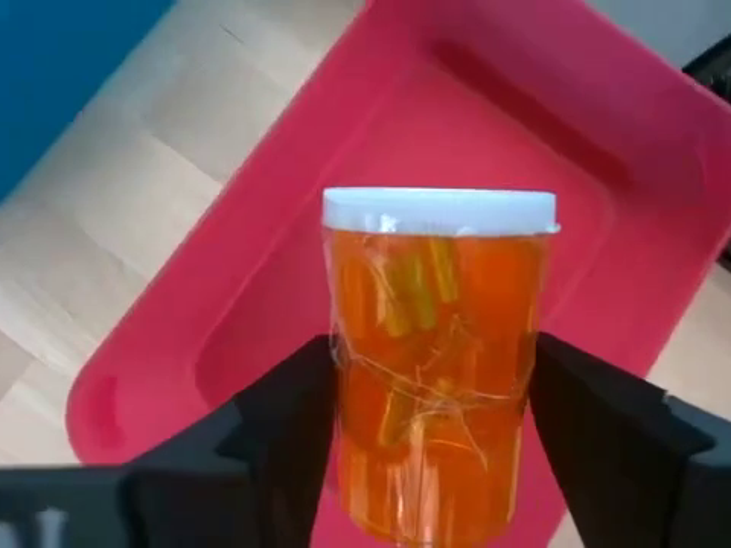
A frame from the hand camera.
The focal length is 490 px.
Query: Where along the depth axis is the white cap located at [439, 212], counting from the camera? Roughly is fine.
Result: about 8 cm
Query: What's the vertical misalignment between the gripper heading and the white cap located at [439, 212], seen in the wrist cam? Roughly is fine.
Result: up: 4 cm
